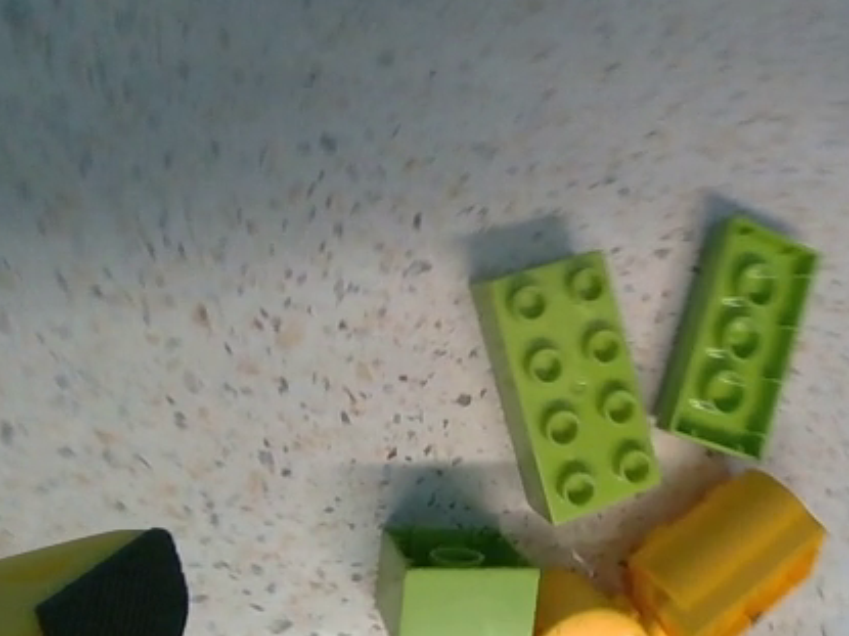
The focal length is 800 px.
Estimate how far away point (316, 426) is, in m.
0.197
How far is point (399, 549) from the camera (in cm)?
19.1
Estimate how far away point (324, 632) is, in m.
0.198
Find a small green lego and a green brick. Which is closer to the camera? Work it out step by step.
Small green lego: at (455, 589), depth ≈ 17.7 cm
Green brick: at (551, 324), depth ≈ 19.9 cm
Depths: 17.7 < 19.9
Closer to the camera: small green lego
